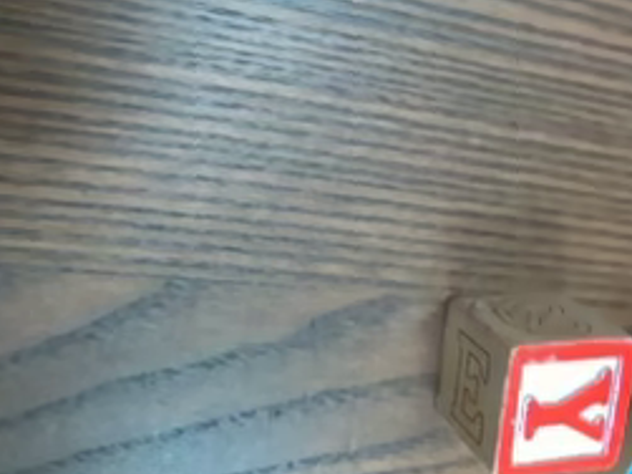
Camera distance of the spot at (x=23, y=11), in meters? approx. 0.147 meters
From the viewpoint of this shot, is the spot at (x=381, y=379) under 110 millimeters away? no
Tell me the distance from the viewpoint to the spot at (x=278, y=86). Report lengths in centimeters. approx. 16.1 centimeters
